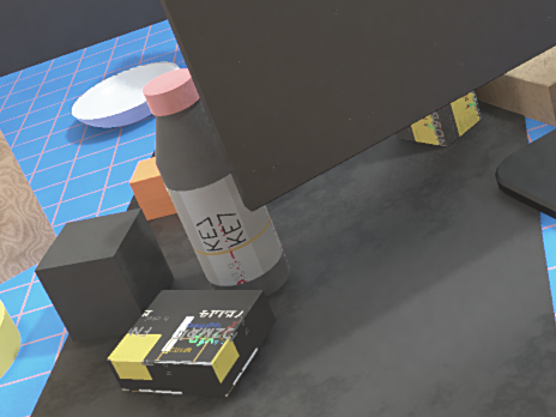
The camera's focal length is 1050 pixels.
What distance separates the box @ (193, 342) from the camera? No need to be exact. 22 inches
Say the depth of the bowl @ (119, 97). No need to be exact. 39 inches
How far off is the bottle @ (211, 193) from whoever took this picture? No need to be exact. 23 inches
